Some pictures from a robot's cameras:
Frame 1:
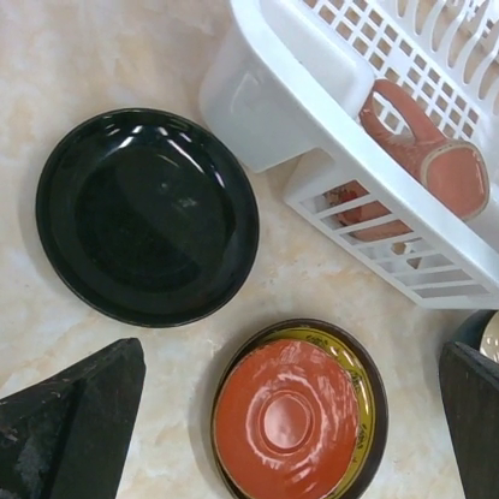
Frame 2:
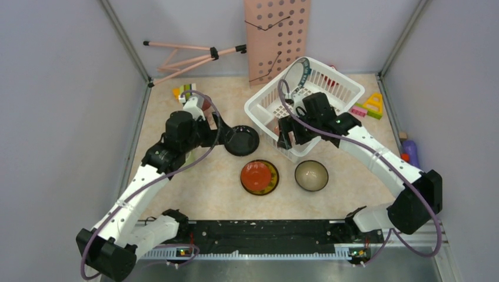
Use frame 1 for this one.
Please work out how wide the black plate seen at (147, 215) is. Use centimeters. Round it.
15 cm

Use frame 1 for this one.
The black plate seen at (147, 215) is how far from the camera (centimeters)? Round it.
35 cm

